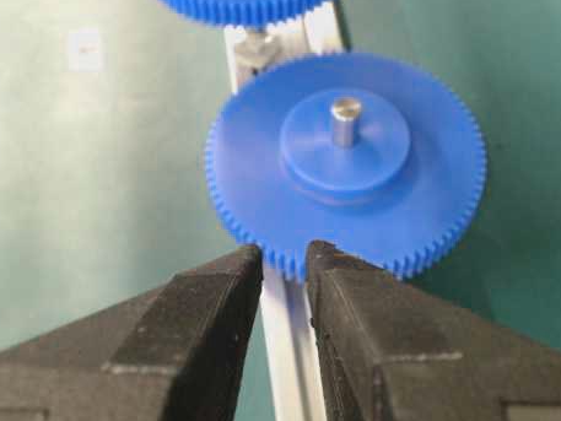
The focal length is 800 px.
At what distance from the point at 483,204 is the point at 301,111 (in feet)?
0.348

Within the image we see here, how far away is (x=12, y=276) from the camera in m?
0.375

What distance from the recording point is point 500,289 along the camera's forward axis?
1.186ft

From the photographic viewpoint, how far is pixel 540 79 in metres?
0.428

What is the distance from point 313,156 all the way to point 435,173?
0.052 m

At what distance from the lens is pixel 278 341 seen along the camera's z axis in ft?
1.118

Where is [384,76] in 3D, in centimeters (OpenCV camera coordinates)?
(4.8, -6.1, 36.5)

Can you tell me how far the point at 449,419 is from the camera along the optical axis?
7.3cm

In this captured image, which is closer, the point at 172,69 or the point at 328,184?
the point at 328,184

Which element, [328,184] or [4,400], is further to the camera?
[328,184]

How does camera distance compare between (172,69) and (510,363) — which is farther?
(172,69)

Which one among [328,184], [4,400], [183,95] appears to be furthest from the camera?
[183,95]

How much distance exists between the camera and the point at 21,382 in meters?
0.079

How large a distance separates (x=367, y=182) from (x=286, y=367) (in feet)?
0.279

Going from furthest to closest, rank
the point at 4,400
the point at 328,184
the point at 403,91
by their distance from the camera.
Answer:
the point at 403,91 > the point at 328,184 > the point at 4,400

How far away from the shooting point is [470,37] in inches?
17.58

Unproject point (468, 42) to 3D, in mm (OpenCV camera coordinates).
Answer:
(104, -93, 445)

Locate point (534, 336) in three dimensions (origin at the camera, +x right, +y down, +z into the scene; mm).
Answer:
(112, 56, 348)

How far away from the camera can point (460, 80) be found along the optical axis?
1.411ft

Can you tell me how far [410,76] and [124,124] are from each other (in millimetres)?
153

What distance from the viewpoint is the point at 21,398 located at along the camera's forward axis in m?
0.076

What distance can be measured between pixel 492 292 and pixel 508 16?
0.177 meters

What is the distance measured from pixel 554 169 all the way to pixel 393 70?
0.099m
